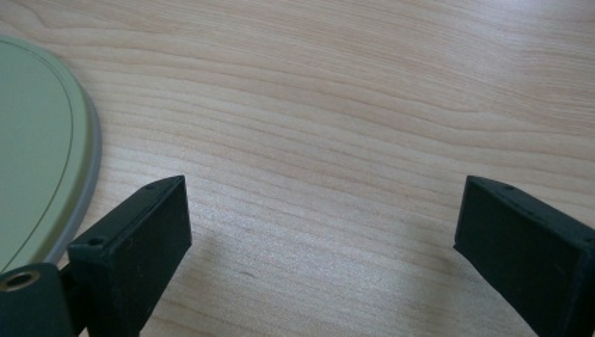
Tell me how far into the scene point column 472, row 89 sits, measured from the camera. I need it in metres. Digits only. 0.139
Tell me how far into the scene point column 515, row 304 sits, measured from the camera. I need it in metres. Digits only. 0.067
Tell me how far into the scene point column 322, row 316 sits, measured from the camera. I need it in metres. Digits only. 0.093
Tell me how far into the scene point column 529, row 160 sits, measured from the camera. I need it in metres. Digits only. 0.120
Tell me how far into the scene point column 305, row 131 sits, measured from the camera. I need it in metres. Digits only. 0.126
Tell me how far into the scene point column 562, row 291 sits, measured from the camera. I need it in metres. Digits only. 0.056
